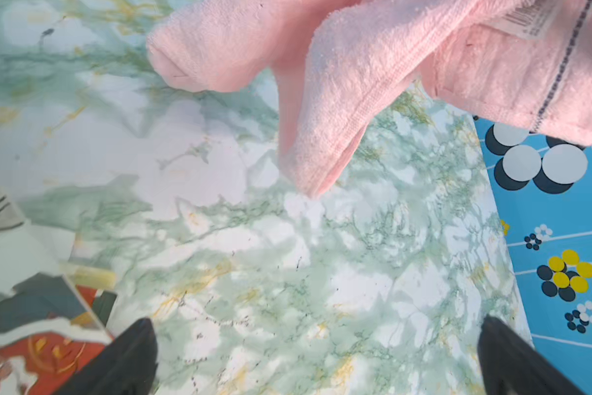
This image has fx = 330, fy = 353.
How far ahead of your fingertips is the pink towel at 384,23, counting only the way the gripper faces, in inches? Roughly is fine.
Around 4 in

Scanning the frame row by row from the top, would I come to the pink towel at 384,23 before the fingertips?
Yes

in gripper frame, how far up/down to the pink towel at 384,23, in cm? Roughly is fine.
7 cm up

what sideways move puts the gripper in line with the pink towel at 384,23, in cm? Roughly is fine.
4 cm right

